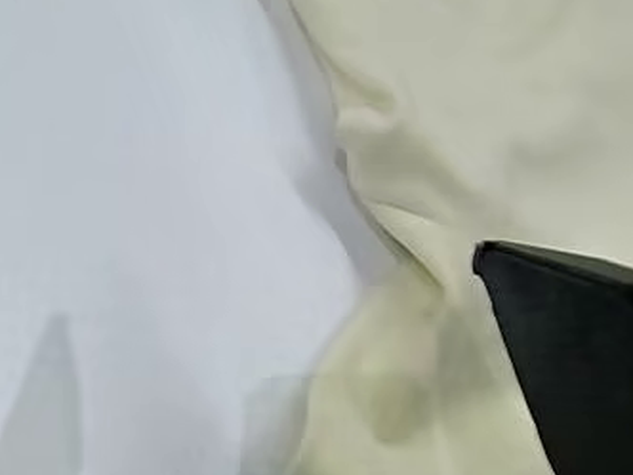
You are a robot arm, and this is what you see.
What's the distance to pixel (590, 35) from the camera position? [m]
That's 0.237 m.
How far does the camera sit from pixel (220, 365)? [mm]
It's 151 mm away.
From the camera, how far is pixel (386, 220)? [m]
Around 0.179 m.
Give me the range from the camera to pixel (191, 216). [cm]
Roughly 16.8 cm.
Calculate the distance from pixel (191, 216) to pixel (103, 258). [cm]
About 2.8 cm apart.
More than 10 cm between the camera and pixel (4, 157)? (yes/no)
yes
